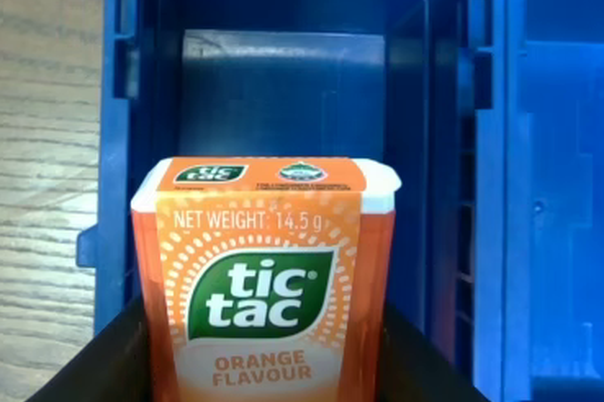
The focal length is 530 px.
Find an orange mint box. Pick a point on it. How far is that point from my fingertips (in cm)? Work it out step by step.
Where the fingertips would meet: at (255, 329), depth ≈ 9.6 cm
Orange mint box: at (262, 231), depth ≈ 7.5 cm
Forward = object depth - fingertip depth = 7.5 - 9.6 = -2.1 cm
Right of the fingertips ≈ 0.1 cm
Down from the fingertips ≈ -2.2 cm
Distance = √(forward² + right² + down²) = √((-2.1)² + 0.1² + (-2.2)²) = 3.0 cm
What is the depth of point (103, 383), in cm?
6.9
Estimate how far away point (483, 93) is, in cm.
13.3
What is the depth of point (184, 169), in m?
0.081
